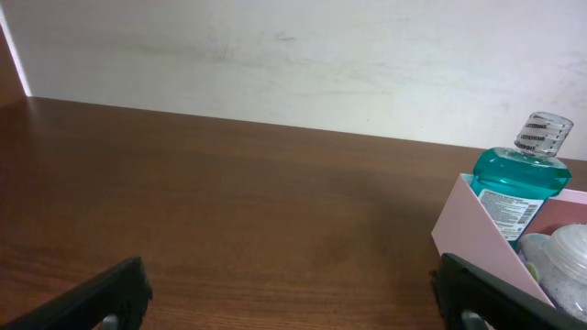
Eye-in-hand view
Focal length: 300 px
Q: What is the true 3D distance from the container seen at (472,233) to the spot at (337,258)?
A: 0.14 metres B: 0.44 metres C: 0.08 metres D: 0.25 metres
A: A
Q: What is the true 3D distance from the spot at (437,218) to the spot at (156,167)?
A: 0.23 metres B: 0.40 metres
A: B
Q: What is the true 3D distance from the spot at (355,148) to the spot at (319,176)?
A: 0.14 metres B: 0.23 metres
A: A
